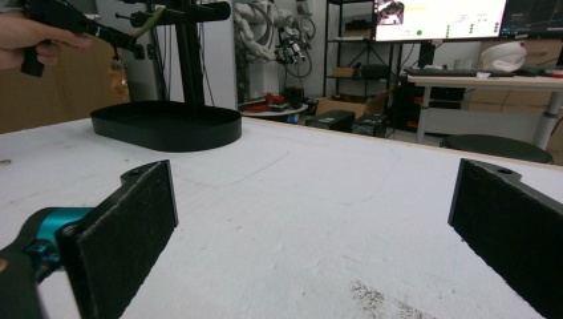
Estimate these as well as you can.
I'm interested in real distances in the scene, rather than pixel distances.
The distance from pixel 300,79 to pixel 186,20 is 10.8 ft.
In camera coordinates, pixel 377,80 has a depth of 10.1 ft.
The direct distance between pixel 243,84 and pixel 409,84 works out to 5.9 ft.
Relative to the camera, pixel 497,103 sits at a depth of 6.0 ft.
